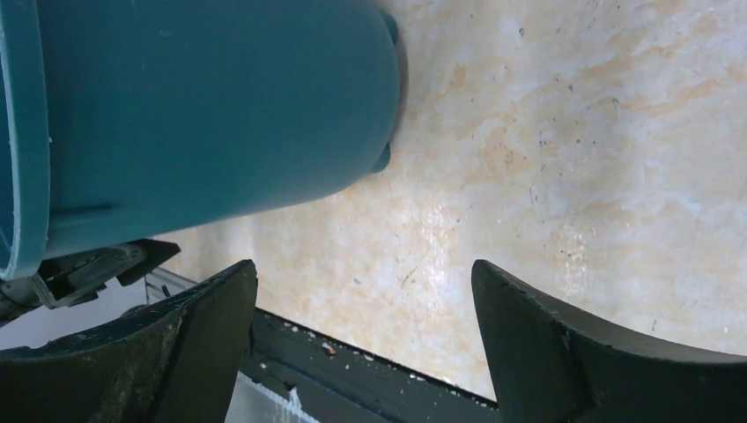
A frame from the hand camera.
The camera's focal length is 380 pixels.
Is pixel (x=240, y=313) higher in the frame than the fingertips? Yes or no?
no

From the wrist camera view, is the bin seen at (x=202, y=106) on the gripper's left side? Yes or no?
yes

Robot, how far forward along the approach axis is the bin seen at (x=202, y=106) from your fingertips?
81 millimetres

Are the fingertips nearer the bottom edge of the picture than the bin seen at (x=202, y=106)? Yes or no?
yes

